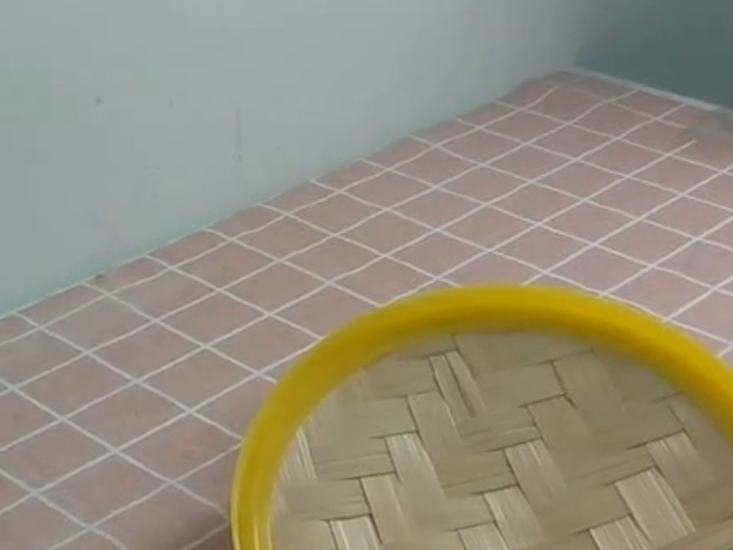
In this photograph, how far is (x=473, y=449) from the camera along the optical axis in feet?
2.131

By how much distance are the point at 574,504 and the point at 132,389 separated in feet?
0.734

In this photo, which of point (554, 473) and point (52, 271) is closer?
point (554, 473)

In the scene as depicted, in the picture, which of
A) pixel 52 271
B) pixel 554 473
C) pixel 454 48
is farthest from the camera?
pixel 454 48

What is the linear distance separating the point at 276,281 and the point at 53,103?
153 millimetres

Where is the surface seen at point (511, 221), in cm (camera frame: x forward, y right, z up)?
(91.5, 8.4, 3.1)

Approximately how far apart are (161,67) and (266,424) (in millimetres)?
295

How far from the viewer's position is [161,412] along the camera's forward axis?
2.359 ft

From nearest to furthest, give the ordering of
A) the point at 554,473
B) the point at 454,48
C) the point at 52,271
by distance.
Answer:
the point at 554,473 < the point at 52,271 < the point at 454,48

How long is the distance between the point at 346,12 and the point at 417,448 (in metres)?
0.385

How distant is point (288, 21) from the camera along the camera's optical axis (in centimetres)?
91.5

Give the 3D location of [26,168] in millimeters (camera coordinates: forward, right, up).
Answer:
(807, -180, 56)

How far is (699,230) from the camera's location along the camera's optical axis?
35.79 inches

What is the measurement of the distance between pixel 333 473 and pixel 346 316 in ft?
0.618

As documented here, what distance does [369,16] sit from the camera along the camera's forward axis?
0.967 m

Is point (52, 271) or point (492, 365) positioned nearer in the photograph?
point (492, 365)

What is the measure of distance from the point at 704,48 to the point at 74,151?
0.632 meters

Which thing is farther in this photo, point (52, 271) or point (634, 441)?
point (52, 271)

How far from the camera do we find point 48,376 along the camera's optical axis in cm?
74.0

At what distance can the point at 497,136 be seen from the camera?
1028 mm

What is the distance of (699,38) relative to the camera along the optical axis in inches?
49.79

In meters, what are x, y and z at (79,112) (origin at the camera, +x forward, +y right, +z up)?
(0.820, -0.154, 0.087)

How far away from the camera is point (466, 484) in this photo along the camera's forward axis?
2.095 feet
